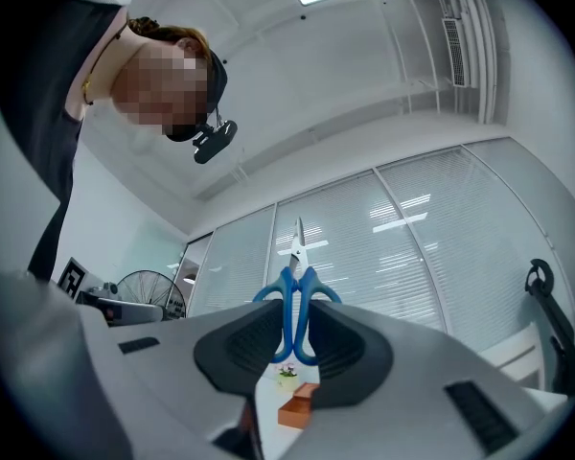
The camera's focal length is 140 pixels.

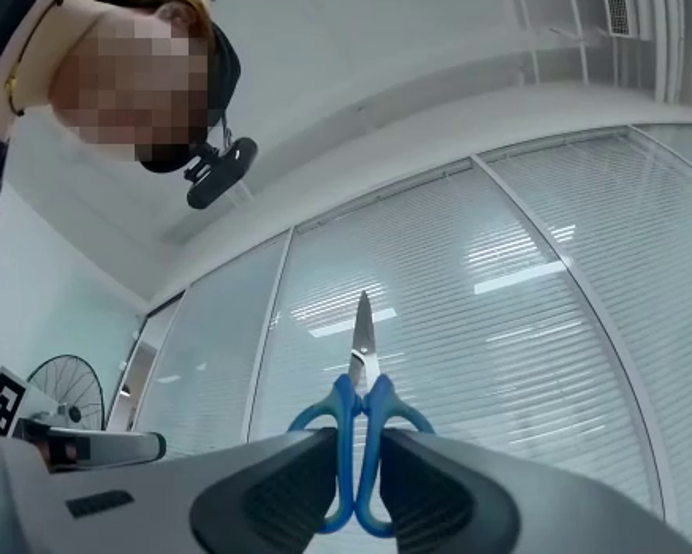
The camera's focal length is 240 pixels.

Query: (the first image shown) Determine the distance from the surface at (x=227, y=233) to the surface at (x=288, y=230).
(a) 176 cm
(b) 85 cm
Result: b
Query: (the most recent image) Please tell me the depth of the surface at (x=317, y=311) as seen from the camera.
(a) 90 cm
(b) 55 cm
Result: a
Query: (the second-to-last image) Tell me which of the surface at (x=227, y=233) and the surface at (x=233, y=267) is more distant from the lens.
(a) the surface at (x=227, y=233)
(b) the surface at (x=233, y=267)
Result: a
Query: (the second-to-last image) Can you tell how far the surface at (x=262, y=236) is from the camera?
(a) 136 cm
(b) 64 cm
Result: a
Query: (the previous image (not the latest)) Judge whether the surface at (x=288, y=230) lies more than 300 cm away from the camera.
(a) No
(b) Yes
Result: a
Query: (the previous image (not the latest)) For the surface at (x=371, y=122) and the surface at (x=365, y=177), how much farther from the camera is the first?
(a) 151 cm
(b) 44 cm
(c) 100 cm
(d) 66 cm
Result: b
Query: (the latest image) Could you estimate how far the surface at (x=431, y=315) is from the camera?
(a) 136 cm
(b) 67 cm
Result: b
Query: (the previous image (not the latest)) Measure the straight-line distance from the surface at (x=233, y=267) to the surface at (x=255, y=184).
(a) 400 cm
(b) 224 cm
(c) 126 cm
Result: c
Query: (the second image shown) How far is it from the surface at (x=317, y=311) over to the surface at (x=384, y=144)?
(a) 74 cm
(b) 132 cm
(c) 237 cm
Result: b
